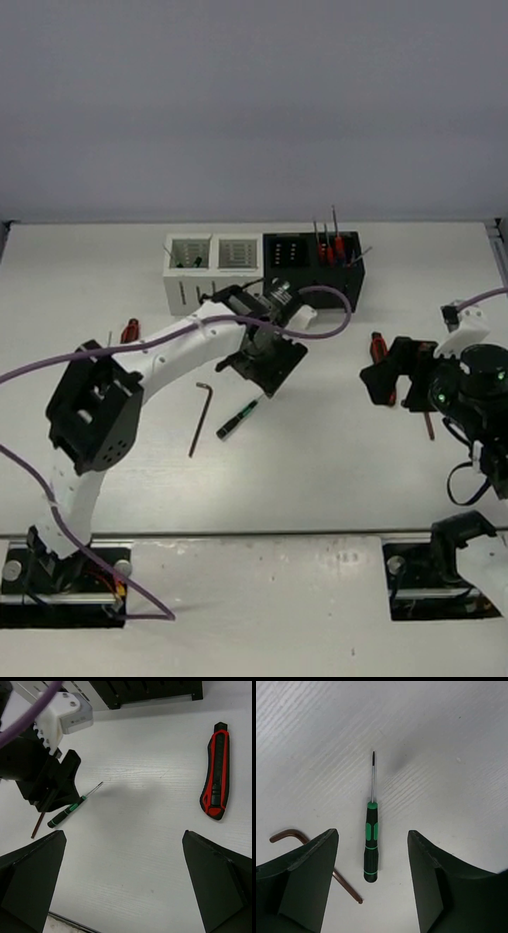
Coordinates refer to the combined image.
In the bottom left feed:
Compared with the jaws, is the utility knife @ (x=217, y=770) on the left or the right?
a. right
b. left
a
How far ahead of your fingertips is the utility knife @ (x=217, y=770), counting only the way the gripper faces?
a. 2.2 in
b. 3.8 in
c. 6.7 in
c
